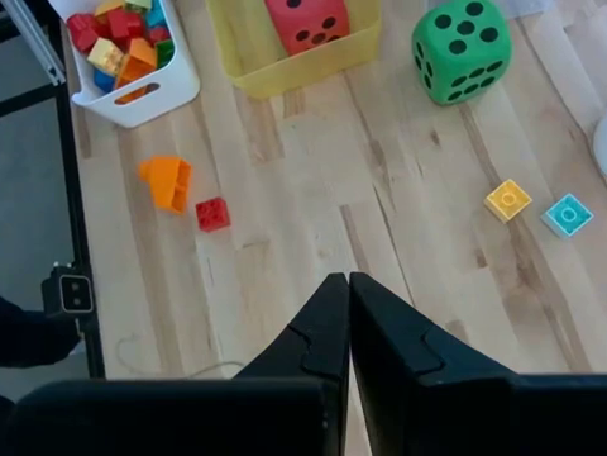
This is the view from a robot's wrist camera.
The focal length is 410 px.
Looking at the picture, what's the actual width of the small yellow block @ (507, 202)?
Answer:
0.039 meters.
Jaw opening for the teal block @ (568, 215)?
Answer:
0.038 meters.
